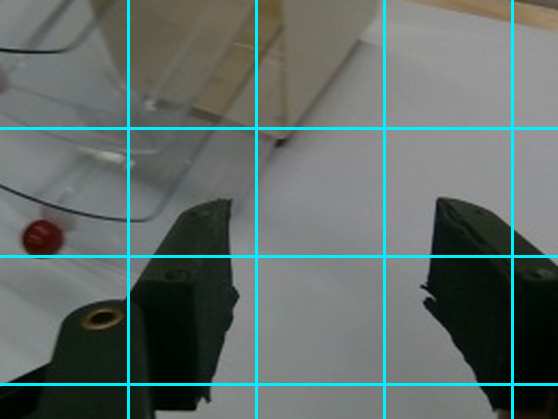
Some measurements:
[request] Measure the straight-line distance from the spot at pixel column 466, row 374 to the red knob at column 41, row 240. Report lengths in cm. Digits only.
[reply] 18.7
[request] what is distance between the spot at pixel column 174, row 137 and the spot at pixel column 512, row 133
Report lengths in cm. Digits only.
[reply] 21.1
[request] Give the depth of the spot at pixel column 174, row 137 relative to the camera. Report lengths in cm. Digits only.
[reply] 29.6
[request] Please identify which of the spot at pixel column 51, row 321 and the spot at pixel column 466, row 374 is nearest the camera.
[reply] spot at pixel column 466, row 374
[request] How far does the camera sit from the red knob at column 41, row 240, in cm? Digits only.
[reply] 20.3
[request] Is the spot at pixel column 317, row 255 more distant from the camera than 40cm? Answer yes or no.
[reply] No
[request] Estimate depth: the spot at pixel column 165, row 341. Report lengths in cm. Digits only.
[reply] 7.3
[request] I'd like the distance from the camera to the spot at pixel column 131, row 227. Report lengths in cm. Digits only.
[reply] 25.0
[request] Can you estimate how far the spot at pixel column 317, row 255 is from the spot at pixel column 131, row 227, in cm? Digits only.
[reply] 10.0
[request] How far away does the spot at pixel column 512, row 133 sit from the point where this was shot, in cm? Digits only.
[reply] 28.1
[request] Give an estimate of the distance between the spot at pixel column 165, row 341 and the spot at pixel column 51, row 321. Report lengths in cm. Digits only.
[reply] 16.9
